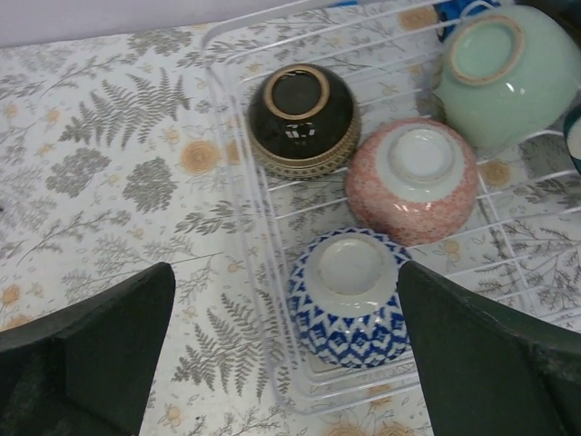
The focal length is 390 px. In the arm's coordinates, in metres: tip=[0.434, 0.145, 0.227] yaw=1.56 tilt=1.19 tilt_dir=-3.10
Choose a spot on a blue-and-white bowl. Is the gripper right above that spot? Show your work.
Blue-and-white bowl: pixel (348, 296)
Going straight down, the gripper lands at: (312, 308)
Gap right in the image ≈ 0.026 m
Gap up in the image ≈ 0.006 m
Image right, in the arm's axes = (cos(yaw), sin(yaw)) = (cos(1.56), sin(1.56)) = (0.011, 1.000)
Image up, in the arm's axes = (-sin(yaw), cos(yaw)) = (-1.000, 0.011)
Move = gap right * image right + gap up * image up = 0.026 * (0.011, 1.000) + 0.006 * (-1.000, 0.011) = (-0.006, 0.026) m
Goal = tip + move = (0.434, 0.145) + (-0.006, 0.026) = (0.428, 0.171) m
Length of the move = sqrt((-0.006)^2 + 0.026^2) = 0.027 m
Lined up (within 0.02 m)? 0.027 >= 0.02, so no
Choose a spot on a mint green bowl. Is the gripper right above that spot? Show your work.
Mint green bowl: pixel (507, 73)
Going straight down, the gripper lands at: (312, 308)
Gap right in the image ≈ 0.150 m
Gap up in the image ≈ 0.166 m
Image right, in the arm's axes = (cos(yaw), sin(yaw)) = (cos(1.56), sin(1.56)) = (0.011, 1.000)
Image up, in the arm's axes = (-sin(yaw), cos(yaw)) = (-1.000, 0.011)
Move = gap right * image right + gap up * image up = 0.150 * (0.011, 1.000) + 0.166 * (-1.000, 0.011) = (-0.164, 0.152) m
Goal = tip + move = (0.434, 0.145) + (-0.164, 0.152) = (0.270, 0.297) m
Length of the move = sqrt((-0.164)^2 + 0.152^2) = 0.224 m
Lined up (within 0.02 m)? 0.224 >= 0.02, so no
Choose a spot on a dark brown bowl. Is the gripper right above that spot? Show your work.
Dark brown bowl: pixel (301, 117)
Going straight down, the gripper lands at: (312, 308)
Gap right in the image ≈ -0.006 m
Gap up in the image ≈ 0.153 m
Image right, in the arm's axes = (cos(yaw), sin(yaw)) = (cos(1.56), sin(1.56)) = (0.011, 1.000)
Image up, in the arm's axes = (-sin(yaw), cos(yaw)) = (-1.000, 0.011)
Move = gap right * image right + gap up * image up = -0.006 * (0.011, 1.000) + 0.153 * (-1.000, 0.011) = (-0.153, -0.004) m
Goal = tip + move = (0.434, 0.145) + (-0.153, -0.004) = (0.281, 0.141) m
Length of the move = sqrt((-0.153)^2 + (-0.004)^2) = 0.153 m
Lined up (within 0.02 m)? 0.153 >= 0.02, so no
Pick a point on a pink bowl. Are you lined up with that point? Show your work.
Pink bowl: pixel (412, 177)
Going straight down, the gripper lands at: (312, 308)
Gap right in the image ≈ 0.079 m
Gap up in the image ≈ 0.098 m
Image right, in the arm's axes = (cos(yaw), sin(yaw)) = (cos(1.56), sin(1.56)) = (0.011, 1.000)
Image up, in the arm's axes = (-sin(yaw), cos(yaw)) = (-1.000, 0.011)
Move = gap right * image right + gap up * image up = 0.079 * (0.011, 1.000) + 0.098 * (-1.000, 0.011) = (-0.097, 0.080) m
Goal = tip + move = (0.434, 0.145) + (-0.097, 0.080) = (0.337, 0.225) m
Length of the move = sqrt((-0.097)^2 + 0.080^2) = 0.126 m
Lined up (within 0.02 m)? 0.126 >= 0.02, so no
